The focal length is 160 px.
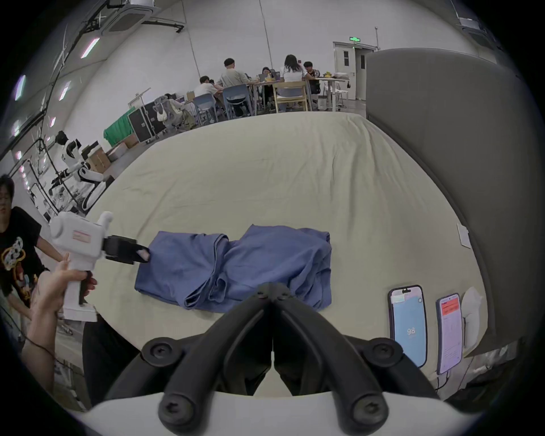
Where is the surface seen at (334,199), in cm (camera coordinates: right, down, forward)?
(15.9, -4.9, 39.1)

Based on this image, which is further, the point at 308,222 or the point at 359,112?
the point at 359,112

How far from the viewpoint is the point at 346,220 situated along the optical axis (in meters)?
0.34

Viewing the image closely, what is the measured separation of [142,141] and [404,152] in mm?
6231

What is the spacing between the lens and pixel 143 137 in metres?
3.68

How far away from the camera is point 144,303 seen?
0.843 feet

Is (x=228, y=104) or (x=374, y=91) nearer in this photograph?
(x=374, y=91)

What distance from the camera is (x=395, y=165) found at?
46.4cm

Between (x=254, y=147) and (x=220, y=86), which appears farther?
(x=220, y=86)

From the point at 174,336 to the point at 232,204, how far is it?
0.34m

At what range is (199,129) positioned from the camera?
1180 millimetres

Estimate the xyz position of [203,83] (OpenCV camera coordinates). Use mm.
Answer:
(-1416, -2745, 2345)

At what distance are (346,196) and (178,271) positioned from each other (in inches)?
16.63

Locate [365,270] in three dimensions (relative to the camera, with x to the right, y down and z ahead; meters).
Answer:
(0.174, 0.097, 0.262)

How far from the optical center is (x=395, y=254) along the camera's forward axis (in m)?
0.27

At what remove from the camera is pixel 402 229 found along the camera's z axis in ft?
0.99

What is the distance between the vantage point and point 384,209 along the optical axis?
34.7 cm

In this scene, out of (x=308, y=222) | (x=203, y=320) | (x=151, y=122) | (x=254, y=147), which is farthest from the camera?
(x=151, y=122)

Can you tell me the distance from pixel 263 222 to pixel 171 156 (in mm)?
842

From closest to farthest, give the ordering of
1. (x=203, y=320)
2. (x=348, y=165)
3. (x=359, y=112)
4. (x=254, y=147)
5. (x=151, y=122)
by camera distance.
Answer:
(x=203, y=320) < (x=348, y=165) < (x=254, y=147) < (x=359, y=112) < (x=151, y=122)

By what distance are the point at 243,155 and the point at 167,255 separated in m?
0.48

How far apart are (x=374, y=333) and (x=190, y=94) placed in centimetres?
491.2

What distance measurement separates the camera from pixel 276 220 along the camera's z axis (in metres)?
0.37
